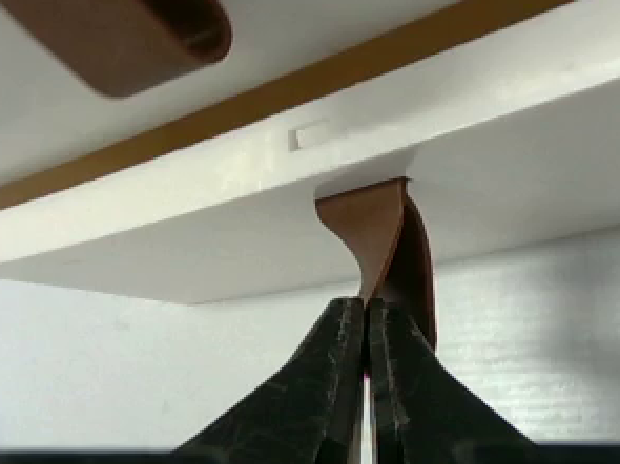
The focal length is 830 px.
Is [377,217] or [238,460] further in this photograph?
[377,217]

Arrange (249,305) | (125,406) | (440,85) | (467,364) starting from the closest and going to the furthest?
(440,85)
(467,364)
(249,305)
(125,406)

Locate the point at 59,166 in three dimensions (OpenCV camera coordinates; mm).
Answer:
(-54, -14, 183)

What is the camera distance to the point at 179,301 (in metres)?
0.249

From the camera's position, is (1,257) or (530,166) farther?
(1,257)

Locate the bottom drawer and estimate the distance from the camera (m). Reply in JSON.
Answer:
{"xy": [583, 101], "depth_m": 0.112}

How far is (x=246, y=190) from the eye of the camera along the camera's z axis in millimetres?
146

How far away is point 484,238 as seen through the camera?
0.183m

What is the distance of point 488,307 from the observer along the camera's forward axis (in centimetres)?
19.6

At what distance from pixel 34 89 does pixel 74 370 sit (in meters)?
0.171

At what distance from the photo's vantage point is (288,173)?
0.140 m

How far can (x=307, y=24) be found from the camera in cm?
12.6

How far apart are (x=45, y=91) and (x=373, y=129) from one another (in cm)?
6.0

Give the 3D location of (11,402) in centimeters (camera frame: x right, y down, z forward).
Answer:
(-11.1, 6.4, 31.9)

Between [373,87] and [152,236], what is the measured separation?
0.064 m

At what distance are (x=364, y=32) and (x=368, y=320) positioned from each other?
1.78 inches

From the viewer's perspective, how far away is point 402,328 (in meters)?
0.123

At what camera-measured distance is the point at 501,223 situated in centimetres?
17.2
